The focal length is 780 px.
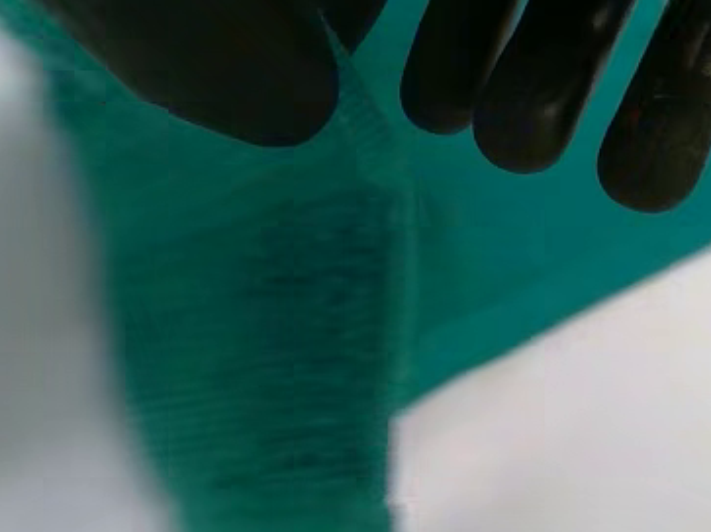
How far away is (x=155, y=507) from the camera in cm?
21.7

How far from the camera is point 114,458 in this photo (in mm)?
213

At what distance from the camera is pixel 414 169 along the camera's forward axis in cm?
25.6

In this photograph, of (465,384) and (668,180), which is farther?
(465,384)

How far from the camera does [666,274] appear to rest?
31.5 cm

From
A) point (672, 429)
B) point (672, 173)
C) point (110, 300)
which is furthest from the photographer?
point (672, 429)

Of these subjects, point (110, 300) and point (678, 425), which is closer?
point (110, 300)

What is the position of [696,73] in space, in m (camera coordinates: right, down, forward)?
(0.050, -0.028, 0.107)

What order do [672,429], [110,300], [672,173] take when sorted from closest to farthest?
[672,173], [110,300], [672,429]

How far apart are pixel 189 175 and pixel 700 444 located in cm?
23.0

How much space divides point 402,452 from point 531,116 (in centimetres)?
15.4

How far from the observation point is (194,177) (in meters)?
0.22

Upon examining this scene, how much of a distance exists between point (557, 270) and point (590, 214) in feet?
0.10

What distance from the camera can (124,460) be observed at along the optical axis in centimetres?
21.4

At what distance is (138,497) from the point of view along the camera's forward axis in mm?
215

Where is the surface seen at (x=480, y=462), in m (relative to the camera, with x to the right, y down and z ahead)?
(0.042, 0.064, 0.258)

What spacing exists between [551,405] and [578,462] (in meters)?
0.02

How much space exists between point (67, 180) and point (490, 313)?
0.463ft

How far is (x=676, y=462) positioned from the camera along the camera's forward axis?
0.30 meters

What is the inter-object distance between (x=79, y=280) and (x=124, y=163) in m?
0.03

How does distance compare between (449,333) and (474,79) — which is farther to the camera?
(449,333)

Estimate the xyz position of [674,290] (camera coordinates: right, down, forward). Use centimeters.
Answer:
(13.4, 1.0, 31.6)

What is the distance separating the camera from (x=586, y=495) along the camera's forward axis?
0.910ft
